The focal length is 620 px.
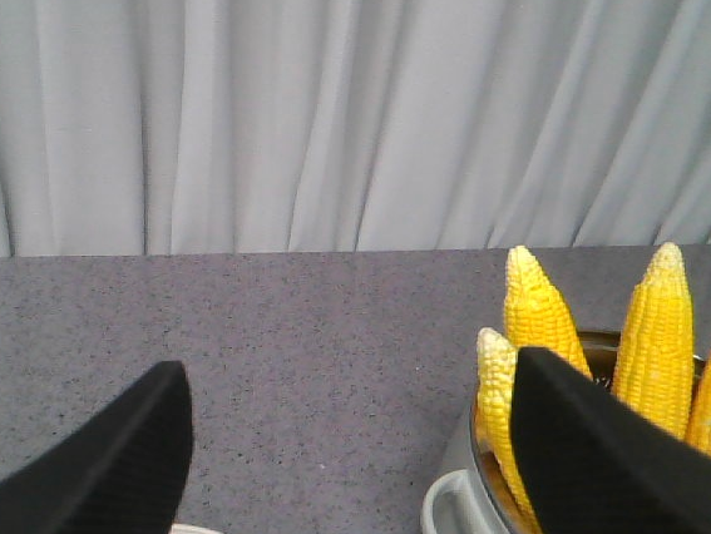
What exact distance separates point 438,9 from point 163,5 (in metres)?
0.260

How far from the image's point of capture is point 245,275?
2.243 ft

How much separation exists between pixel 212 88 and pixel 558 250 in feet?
1.643

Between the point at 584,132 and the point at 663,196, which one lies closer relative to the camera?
the point at 584,132

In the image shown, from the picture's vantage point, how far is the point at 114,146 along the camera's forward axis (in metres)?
0.607

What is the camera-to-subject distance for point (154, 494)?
0.098 m

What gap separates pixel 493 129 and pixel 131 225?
420 mm

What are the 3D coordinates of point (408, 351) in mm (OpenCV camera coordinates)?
(52, 84, 621)

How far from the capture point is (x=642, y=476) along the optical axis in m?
0.077

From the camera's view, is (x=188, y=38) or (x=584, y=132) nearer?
(x=188, y=38)

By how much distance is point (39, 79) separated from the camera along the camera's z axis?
55.6 cm

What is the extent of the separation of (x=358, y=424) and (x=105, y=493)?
0.470 m

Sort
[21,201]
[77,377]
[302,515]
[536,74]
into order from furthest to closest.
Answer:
[536,74] > [21,201] > [77,377] > [302,515]

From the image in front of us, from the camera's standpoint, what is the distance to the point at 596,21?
64.7 cm

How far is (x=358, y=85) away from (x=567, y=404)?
0.580 metres

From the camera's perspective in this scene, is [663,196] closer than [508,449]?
No

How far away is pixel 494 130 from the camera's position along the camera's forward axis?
72.0 cm

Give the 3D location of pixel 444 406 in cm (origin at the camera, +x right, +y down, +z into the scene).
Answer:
(8.0, 12.6, 56.8)

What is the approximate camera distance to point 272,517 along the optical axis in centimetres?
45.3

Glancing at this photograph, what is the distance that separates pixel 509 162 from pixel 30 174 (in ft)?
1.726

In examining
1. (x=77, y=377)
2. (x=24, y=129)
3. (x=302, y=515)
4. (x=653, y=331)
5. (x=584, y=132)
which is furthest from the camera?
(x=584, y=132)

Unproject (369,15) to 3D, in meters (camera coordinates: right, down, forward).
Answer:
(0.013, -0.244, 0.595)

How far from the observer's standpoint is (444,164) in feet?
2.328
